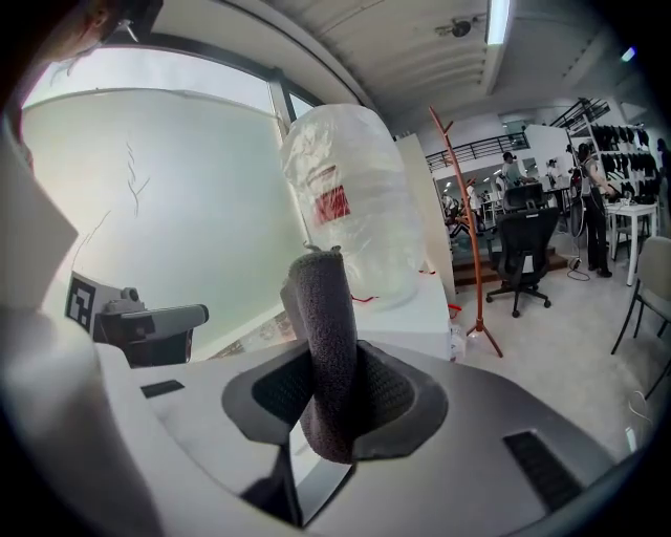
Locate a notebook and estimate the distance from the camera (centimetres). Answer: Notebook not found.
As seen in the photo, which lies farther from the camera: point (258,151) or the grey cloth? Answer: point (258,151)
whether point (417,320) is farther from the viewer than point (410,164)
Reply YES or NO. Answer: NO.
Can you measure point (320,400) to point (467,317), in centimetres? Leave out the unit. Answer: 184.1
